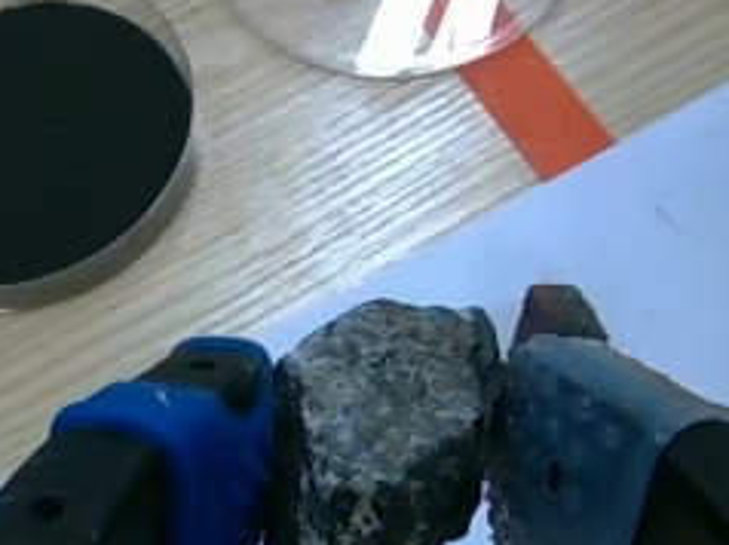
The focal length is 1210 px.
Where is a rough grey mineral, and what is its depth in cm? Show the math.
Location: (384, 402)
Opposite edges: (274, 447), (485, 461)
Apparent size = sqrt((485 - 274)^2 + (461 - 447)^2) = 211 px
True size: about 2.3 cm
Depth = focal length * true size / apparent size = 1210 * 2.3 / 211 = 13.2 cm
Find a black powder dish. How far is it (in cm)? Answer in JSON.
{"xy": [26, 166], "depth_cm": 27.8}
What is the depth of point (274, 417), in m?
0.135
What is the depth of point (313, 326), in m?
0.263
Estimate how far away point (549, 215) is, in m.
0.268
